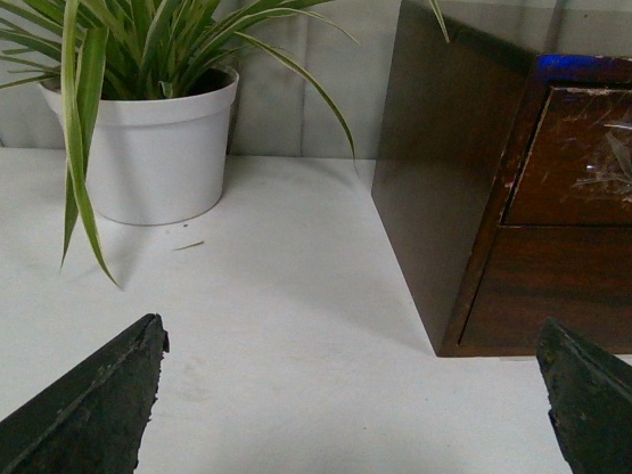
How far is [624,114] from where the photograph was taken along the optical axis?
235 millimetres

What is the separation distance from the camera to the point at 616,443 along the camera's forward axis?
0.253 feet

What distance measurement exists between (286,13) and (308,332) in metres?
0.29

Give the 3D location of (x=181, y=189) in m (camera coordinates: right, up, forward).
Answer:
(-0.131, 0.046, 0.441)

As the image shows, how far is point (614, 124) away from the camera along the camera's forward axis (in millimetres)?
237

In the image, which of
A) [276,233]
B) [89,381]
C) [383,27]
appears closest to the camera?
[89,381]

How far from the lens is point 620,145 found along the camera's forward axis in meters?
0.24

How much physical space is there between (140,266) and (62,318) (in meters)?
0.08

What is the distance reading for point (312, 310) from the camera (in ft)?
1.20

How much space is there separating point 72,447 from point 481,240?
248mm

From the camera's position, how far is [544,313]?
31.1 cm

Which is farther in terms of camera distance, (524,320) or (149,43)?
(149,43)

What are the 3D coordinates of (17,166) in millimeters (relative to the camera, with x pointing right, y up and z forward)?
(-364, 85, 543)

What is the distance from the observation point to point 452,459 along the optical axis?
0.27m

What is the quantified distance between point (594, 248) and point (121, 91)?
0.39 metres

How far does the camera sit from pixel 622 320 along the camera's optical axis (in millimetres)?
323

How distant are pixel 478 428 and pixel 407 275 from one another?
0.491 feet

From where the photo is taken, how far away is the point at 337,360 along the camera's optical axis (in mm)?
323

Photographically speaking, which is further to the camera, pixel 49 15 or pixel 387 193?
pixel 387 193

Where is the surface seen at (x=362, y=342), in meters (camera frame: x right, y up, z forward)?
(0.035, -0.079, 0.341)

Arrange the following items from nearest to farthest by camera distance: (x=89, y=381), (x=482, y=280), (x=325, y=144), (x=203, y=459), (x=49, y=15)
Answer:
(x=89, y=381) → (x=203, y=459) → (x=482, y=280) → (x=49, y=15) → (x=325, y=144)

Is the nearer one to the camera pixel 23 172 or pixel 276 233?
pixel 276 233

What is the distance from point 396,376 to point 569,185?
0.535 ft
